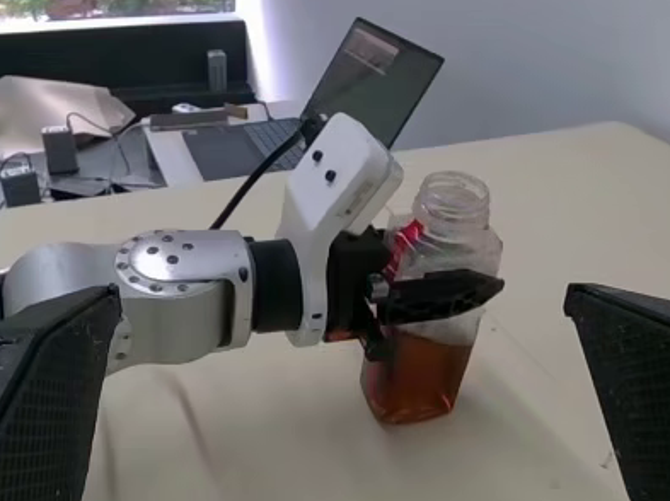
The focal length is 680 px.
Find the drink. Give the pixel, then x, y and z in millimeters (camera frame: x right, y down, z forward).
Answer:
[418,365], at (45, 65, 380)

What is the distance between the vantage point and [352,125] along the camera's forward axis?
307mm

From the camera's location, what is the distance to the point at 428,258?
0.34 metres

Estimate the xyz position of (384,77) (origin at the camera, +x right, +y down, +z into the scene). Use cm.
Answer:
(6.7, -24.1, 94.8)

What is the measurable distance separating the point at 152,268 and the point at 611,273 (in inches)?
15.85

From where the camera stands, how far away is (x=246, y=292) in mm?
310

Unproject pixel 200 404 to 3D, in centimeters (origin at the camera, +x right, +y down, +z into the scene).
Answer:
(-8.5, 9.7, 41.6)

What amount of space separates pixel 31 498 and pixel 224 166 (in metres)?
0.95

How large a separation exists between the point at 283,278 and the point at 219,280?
3.3 cm

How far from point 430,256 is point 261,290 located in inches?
3.33

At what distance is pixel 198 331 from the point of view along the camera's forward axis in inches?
12.09

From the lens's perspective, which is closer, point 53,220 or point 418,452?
point 418,452

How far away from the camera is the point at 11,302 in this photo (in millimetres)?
282

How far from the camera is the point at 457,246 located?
0.33m

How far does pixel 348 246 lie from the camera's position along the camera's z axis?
1.065ft

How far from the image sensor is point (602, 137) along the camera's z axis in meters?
0.80

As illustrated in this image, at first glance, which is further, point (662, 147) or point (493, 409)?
point (662, 147)

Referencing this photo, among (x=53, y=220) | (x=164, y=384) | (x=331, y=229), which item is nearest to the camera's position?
(x=331, y=229)

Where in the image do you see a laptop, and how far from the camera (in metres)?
(367,74), 0.982 metres
